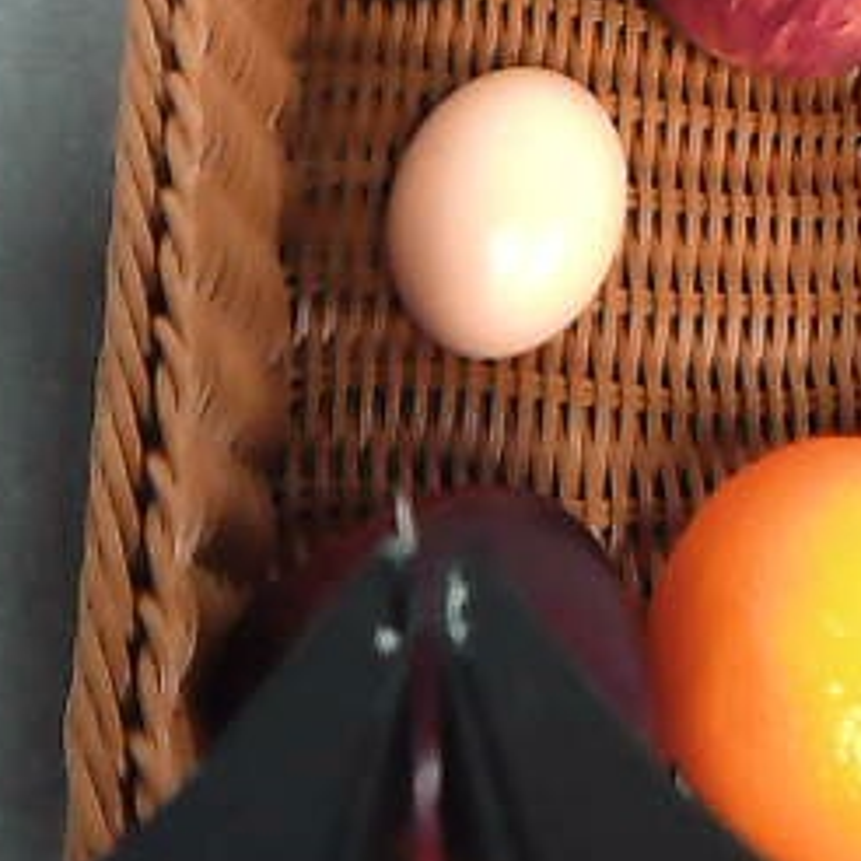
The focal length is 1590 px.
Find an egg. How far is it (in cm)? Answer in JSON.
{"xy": [509, 197], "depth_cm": 28.6}
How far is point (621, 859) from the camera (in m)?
0.08
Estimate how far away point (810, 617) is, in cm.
24.7
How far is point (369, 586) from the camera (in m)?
0.12
